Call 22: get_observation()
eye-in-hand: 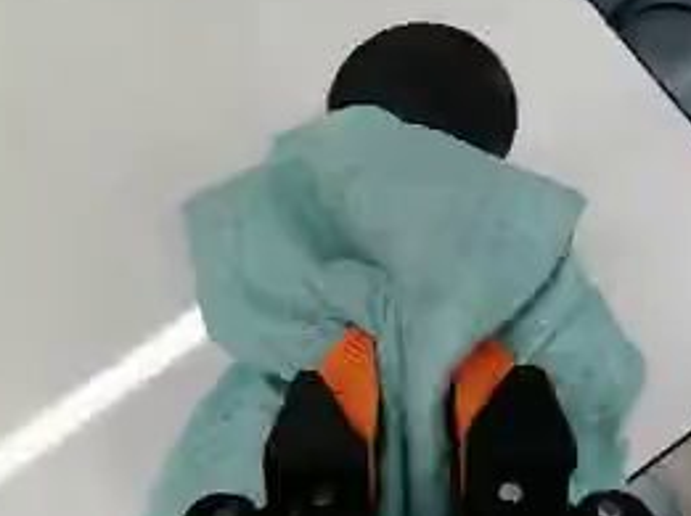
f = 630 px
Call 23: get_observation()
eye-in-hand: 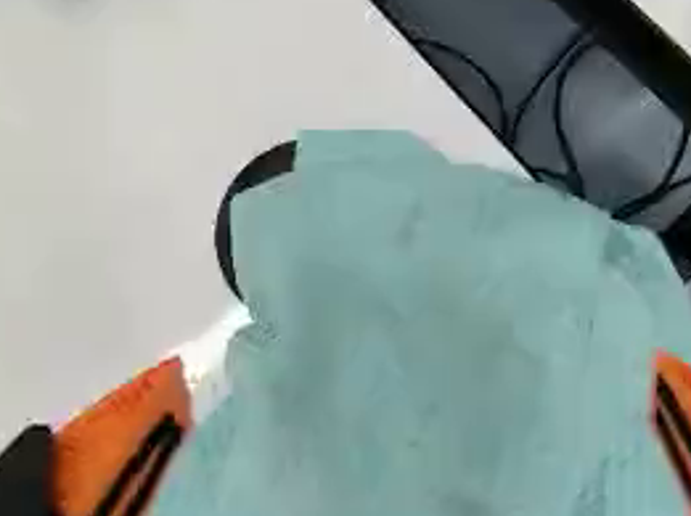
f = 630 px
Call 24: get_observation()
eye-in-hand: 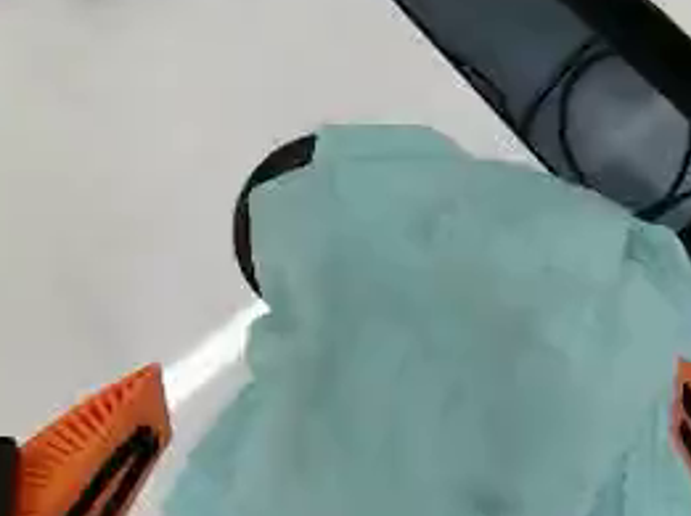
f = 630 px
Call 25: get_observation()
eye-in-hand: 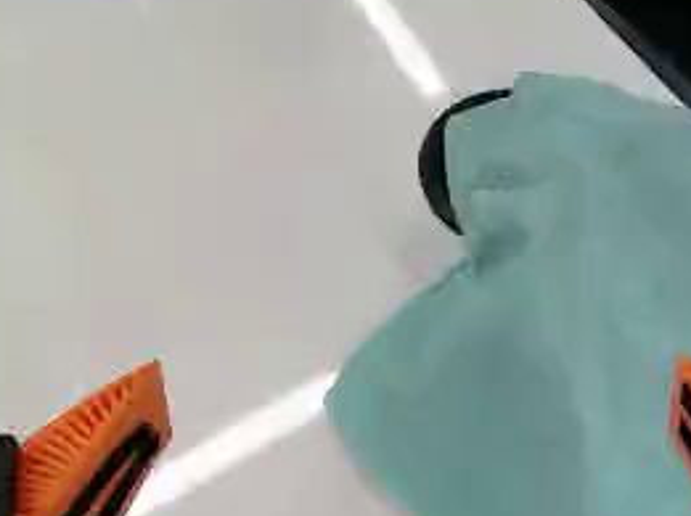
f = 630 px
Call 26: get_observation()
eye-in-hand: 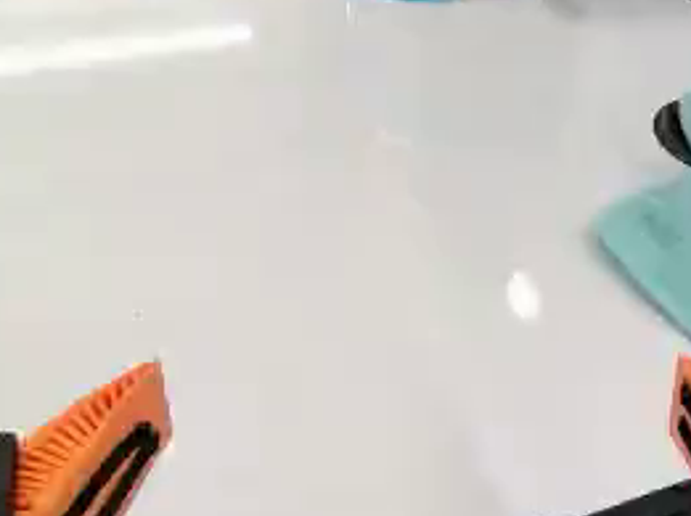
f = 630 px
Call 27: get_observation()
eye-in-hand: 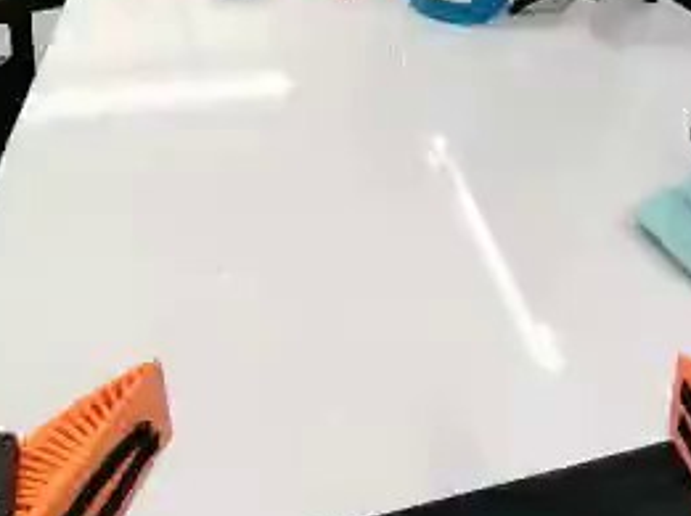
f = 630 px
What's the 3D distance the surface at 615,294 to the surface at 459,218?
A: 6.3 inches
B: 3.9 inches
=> B
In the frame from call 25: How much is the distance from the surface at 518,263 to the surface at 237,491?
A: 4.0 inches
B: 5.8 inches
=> B
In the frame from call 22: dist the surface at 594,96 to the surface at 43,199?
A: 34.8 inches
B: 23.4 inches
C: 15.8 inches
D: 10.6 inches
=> D
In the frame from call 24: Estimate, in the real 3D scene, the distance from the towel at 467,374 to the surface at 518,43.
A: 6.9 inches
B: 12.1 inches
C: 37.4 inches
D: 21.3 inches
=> C
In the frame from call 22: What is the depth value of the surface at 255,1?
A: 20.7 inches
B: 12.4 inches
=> B
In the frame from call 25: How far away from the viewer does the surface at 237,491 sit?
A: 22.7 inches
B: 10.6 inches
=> B
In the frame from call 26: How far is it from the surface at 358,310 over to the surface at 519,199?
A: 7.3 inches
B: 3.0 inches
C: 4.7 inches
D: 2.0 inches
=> C
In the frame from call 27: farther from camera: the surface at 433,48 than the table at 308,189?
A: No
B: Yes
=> B
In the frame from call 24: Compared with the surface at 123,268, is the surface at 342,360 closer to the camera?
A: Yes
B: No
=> A
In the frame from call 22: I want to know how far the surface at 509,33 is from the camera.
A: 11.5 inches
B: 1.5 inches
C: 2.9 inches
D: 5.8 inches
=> A
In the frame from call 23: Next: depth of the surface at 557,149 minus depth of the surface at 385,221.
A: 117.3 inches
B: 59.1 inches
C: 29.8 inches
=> C
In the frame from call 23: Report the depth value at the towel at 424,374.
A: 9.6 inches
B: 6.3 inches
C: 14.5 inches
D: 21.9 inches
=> A
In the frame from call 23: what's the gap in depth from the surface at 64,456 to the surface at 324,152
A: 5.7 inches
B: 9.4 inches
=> A
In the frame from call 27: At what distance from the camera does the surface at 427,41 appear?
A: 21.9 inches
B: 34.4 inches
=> A
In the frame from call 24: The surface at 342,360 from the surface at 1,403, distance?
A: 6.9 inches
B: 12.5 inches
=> A
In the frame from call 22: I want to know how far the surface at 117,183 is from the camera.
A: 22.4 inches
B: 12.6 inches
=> B
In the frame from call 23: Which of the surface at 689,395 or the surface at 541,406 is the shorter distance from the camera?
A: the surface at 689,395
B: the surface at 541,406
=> A
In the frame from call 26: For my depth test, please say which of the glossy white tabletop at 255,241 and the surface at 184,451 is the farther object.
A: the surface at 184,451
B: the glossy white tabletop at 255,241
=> B
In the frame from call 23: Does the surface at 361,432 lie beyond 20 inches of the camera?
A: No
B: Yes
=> A
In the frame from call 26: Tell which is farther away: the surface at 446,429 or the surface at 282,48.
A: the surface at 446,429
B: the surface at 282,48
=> B
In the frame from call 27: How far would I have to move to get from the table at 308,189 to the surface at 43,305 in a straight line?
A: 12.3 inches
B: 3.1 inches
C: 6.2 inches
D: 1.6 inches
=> C
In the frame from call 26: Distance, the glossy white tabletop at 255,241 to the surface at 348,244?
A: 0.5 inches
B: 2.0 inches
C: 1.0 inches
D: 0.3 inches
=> B
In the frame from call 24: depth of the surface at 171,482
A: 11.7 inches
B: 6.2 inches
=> A
